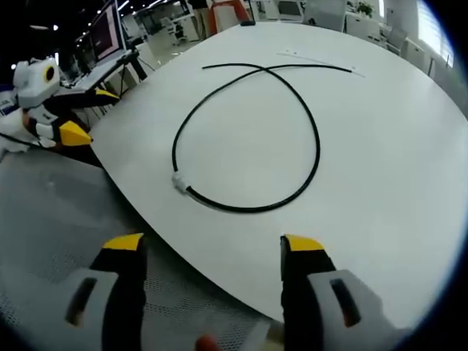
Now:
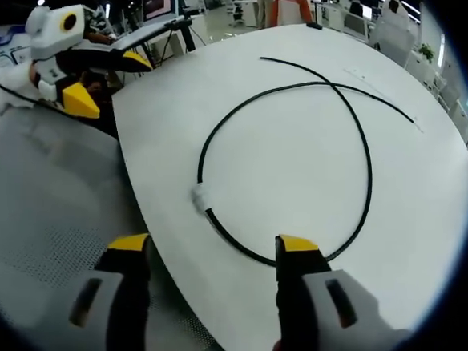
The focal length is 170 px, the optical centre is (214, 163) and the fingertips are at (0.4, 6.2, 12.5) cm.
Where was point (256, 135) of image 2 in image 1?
[212, 125]
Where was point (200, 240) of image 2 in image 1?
[189, 213]
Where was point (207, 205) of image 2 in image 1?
[186, 185]
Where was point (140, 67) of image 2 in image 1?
[110, 101]
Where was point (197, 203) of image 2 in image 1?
[178, 186]
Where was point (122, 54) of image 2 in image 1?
[95, 92]
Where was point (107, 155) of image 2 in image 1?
[98, 182]
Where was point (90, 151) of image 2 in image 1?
[83, 179]
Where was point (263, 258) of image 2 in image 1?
[246, 209]
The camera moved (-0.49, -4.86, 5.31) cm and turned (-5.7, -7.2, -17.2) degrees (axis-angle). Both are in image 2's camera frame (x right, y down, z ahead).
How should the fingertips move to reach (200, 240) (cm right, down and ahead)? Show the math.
Match in image 1: (189, 213)
Lens distortion: too large to triangulate
Depth: about 17.5 cm
Right of the camera: about -1.6 cm
Down from the camera: about 8.7 cm
Offset = (right, down, depth) - fingertips = (-1.6, 8.7, 17.5) - (0.4, 6.2, 12.5) = (-2.0, 2.5, 5.0) cm
Between the fingers? no
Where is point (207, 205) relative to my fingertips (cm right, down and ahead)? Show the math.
Match in image 1: (186, 185)
Lens distortion: small
With the camera's turn undone = (186, 185) rotated by (5.7, 7.2, 17.2) degrees = (205, 162)
Parallax in y = 162 - 205 = -43 px
Pixels from centre = 162 - 163 = -1 px
Depth = (focal length * move down - pixels from centre * move ahead) / parallax = (170 * (-4.86) - (-1) * 5.31) / (-43) = (-826.2 - (-5.31)) / (-43) = -820.89 / (-43) = 19.1 cm
Right of the camera: about -0.9 cm
Down from the camera: about 4.9 cm
Offset = (right, down, depth) - fingertips = (-0.9, 4.9, 19.1) - (0.4, 6.2, 12.5) = (-1.3, -1.3, 6.6) cm
Between the fingers? no
